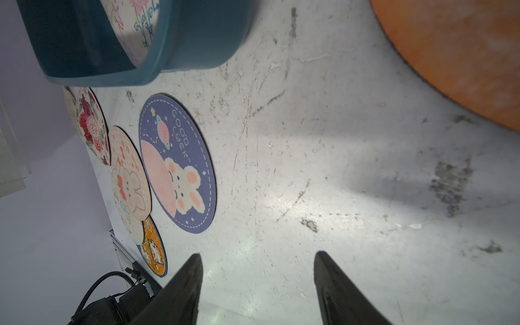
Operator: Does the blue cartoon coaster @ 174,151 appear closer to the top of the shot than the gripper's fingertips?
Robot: Yes.
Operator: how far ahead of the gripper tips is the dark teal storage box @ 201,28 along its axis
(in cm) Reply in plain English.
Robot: The dark teal storage box @ 201,28 lies ahead of the gripper tips, along the gripper axis, by 5.0 cm.
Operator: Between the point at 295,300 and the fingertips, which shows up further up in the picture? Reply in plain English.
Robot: The fingertips are further up in the picture.
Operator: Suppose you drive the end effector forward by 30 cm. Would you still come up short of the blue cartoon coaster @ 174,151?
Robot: No
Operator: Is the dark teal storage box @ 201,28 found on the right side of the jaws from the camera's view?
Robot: No
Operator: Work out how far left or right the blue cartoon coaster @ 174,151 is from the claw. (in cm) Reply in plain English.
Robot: For the fingers to line up with the blue cartoon coaster @ 174,151, the hand should shift 10.9 cm to the left.
